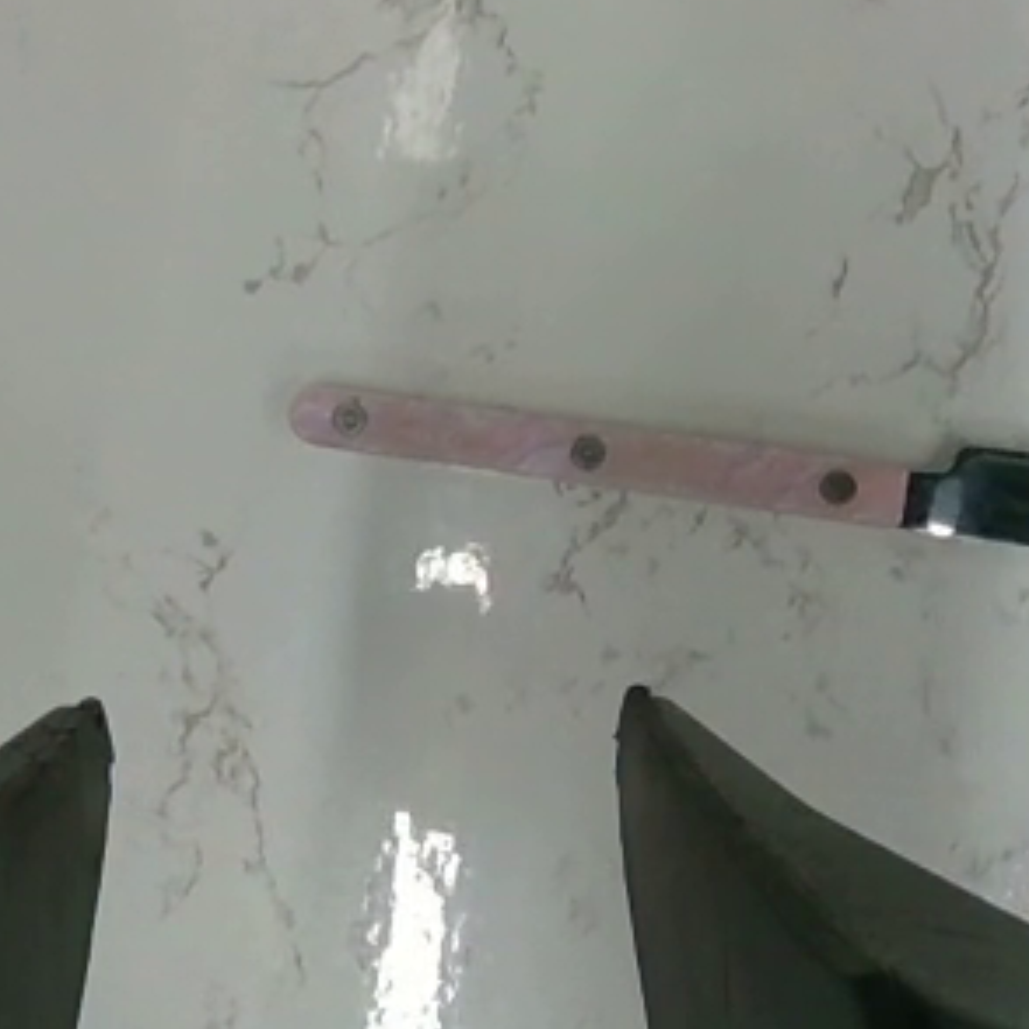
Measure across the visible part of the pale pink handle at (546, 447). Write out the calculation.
Physical size ≈ 11.6 cm
Edge pixels: (292, 411), (905, 499)
Size in pixels = √((905 - 292)² + (499 - 411)²) = 619 px
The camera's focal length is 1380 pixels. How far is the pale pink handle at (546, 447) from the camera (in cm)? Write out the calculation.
Depth = focal length · physical size / size in pixels = 1380 · 11.6 / 619 = 25.9 cm
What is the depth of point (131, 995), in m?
0.279
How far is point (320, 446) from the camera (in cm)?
27.3
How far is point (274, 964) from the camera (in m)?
0.275
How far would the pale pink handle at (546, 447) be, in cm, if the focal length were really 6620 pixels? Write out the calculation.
Depth = focal length · physical size / size in pixels = 6620 · 11.6 / 619 = 124.1 cm
